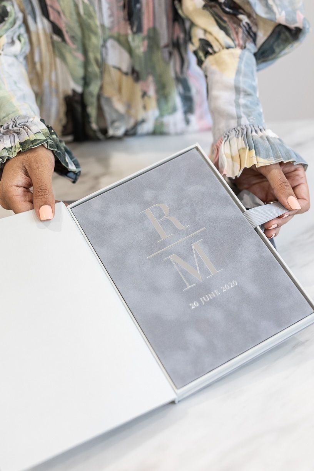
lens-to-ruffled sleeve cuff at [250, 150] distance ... 81.3 cm.
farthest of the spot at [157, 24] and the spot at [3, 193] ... The spot at [157, 24].
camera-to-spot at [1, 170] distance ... 81.8 cm.
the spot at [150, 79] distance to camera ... 98.8 cm.
